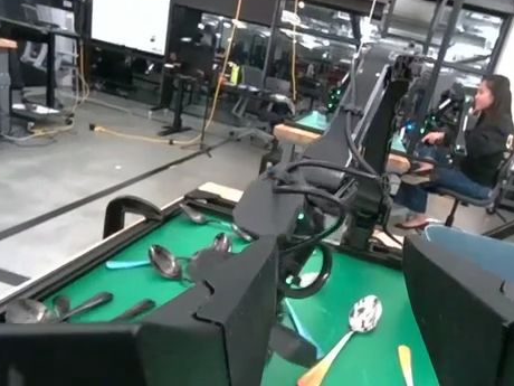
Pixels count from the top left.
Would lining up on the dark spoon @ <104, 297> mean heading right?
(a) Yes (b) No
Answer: (b)
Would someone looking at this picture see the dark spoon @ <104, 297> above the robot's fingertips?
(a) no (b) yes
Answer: (a)
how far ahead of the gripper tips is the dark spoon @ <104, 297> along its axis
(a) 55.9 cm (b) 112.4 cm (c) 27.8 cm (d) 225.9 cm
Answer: (c)
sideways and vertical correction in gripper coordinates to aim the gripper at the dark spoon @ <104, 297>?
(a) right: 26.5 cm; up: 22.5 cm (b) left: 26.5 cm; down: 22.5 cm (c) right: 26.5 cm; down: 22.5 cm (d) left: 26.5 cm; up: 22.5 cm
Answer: (b)
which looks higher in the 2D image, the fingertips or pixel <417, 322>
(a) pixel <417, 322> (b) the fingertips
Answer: (b)
